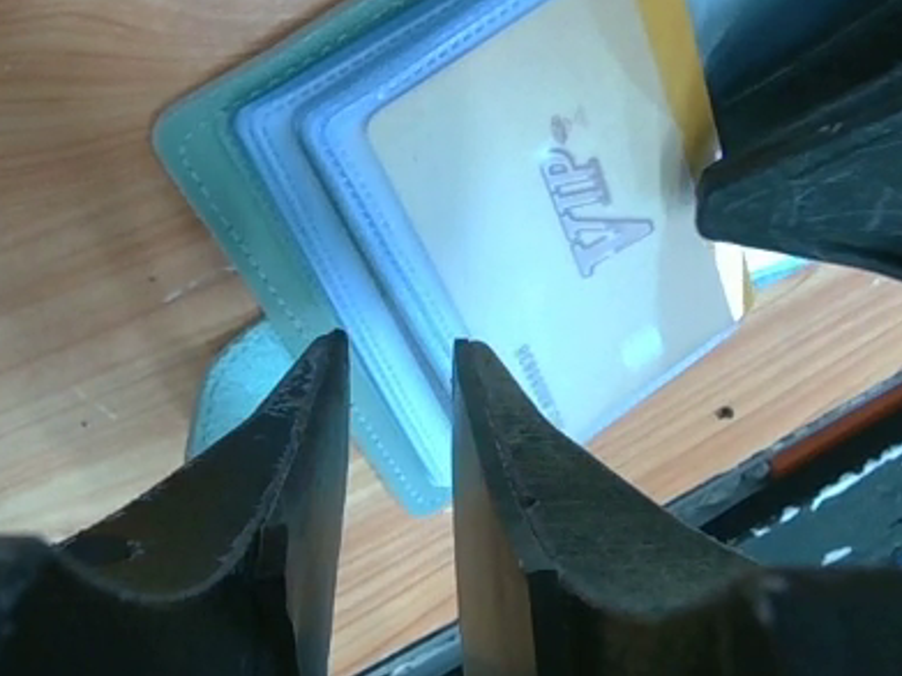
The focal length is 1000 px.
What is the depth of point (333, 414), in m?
0.121
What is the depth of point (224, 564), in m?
0.069
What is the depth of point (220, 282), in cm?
15.8
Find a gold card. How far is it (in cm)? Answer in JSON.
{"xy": [543, 146], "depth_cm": 15.6}
